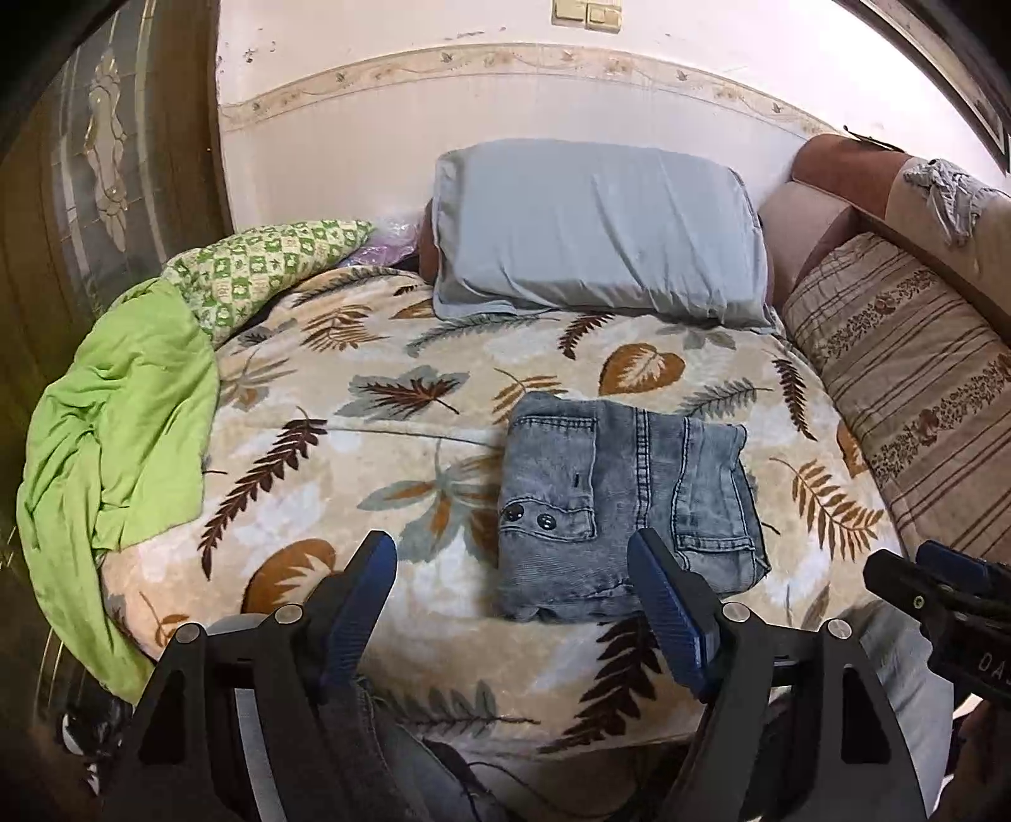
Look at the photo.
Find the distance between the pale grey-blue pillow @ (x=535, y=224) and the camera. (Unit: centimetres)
66 cm
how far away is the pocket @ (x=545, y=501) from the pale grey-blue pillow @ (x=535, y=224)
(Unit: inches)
21 in
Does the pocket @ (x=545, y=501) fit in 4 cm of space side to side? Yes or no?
no
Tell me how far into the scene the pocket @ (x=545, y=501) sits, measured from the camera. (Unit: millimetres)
357 mm
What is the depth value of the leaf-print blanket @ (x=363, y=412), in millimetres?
515 mm
